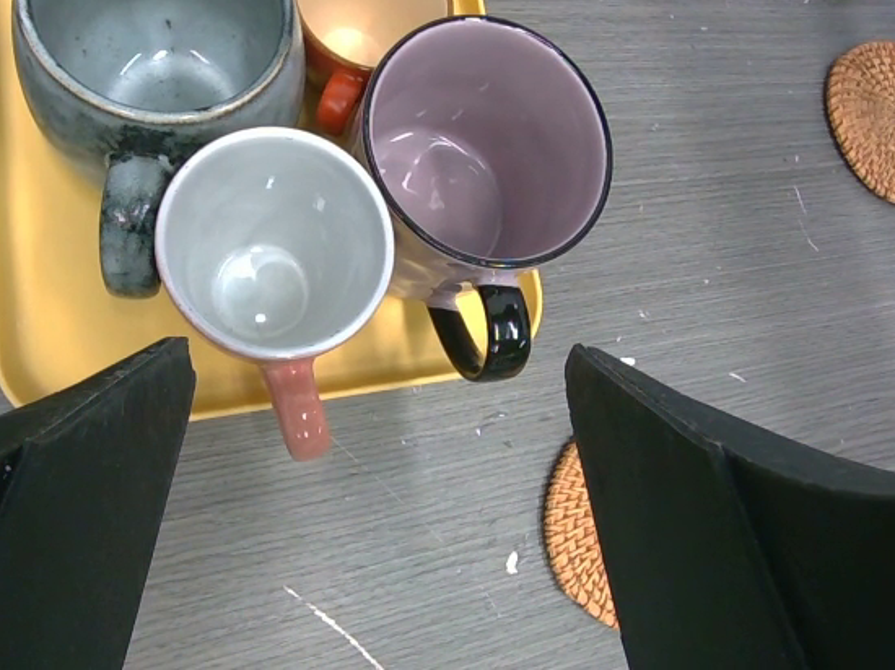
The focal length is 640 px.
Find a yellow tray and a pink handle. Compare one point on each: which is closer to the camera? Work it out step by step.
Yellow tray: at (59, 329), depth ≈ 24.4 cm
Pink handle: at (292, 378), depth ≈ 19.3 cm
Depths: 19.3 < 24.4
Answer: pink handle
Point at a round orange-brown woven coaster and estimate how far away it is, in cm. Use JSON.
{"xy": [866, 91], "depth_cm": 37.8}
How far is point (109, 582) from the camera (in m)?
0.104
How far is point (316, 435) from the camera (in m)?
0.194
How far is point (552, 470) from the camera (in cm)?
28.6
